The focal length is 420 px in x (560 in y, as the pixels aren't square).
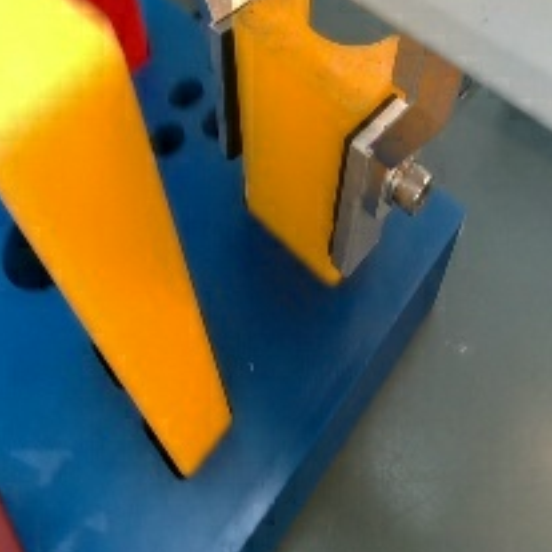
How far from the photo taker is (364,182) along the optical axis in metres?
0.108

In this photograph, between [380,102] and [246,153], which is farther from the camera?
[246,153]

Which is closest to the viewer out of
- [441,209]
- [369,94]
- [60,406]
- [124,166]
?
[124,166]

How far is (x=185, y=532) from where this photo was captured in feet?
0.394

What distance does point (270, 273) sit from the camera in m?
0.158

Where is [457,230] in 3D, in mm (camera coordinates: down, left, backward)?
(-13, -71, -166)

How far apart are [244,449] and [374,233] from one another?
0.065m

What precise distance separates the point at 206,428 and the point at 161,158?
0.106 metres

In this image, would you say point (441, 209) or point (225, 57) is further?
point (441, 209)

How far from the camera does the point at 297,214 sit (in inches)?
5.74

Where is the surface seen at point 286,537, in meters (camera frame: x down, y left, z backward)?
(0.076, -0.004, -0.163)

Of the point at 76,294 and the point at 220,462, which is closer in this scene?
the point at 76,294

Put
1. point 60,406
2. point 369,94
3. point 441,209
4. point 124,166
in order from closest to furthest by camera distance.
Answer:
1. point 124,166
2. point 369,94
3. point 60,406
4. point 441,209

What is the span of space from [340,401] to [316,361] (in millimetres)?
13

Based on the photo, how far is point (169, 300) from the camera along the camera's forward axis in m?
0.082

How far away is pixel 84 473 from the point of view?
0.129m

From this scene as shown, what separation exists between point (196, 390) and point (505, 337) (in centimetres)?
15.6

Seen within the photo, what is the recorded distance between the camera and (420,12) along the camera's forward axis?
0.069m

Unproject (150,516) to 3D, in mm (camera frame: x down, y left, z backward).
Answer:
(53, 37, -123)

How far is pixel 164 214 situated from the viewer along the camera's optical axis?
0.071m

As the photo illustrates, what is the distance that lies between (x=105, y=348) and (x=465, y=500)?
150 millimetres

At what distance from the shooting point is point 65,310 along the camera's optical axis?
156 millimetres

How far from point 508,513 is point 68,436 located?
163 mm
